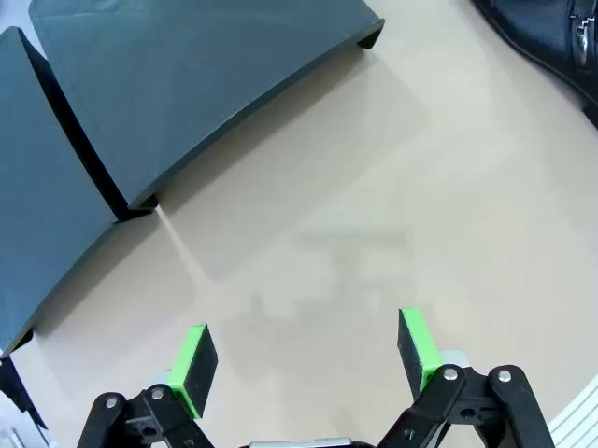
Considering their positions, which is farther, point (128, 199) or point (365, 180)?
point (365, 180)

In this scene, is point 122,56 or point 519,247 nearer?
point 122,56

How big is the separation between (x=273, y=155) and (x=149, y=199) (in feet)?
0.35

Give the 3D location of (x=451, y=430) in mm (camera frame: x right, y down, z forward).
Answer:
(117, 158, 218)

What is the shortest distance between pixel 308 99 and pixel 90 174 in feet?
0.58

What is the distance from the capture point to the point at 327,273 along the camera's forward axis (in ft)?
0.80

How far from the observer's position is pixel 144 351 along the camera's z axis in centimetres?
26.2

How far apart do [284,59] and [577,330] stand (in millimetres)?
310

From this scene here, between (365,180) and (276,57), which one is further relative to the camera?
(365,180)

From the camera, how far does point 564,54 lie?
185 mm

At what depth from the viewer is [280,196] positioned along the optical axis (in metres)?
0.26

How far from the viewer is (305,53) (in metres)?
0.20

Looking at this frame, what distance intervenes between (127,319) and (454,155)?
0.30 m

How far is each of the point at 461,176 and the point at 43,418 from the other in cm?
51.2

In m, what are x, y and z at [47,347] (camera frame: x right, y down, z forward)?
(-0.280, 0.129, 0.281)

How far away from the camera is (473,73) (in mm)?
241

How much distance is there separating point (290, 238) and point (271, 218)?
2.1cm

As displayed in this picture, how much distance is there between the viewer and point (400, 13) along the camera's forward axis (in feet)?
0.84

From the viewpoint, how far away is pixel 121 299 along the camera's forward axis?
26.9cm

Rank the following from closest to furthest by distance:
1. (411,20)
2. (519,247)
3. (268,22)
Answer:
(268,22) → (519,247) → (411,20)

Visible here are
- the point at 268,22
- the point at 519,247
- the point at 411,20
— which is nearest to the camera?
the point at 268,22

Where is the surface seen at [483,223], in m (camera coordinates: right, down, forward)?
(0.136, -0.005, 0.231)

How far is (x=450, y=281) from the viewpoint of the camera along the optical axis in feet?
0.76
